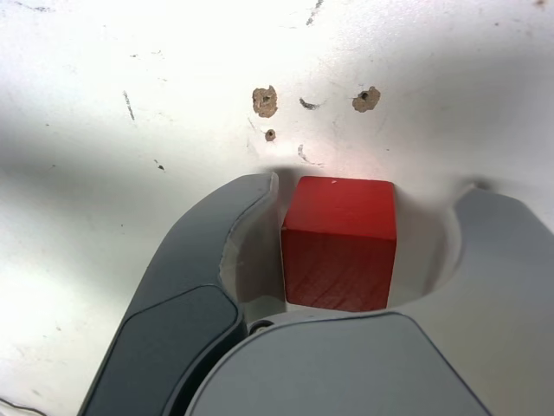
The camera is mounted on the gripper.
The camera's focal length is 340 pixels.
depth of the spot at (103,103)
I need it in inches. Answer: 6.1 inches.
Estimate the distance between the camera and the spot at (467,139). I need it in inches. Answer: Looks like 5.0 inches.
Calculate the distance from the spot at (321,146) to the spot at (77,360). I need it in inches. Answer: It's about 12.7 inches.
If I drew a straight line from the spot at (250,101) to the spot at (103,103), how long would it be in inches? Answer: 2.8 inches or so.
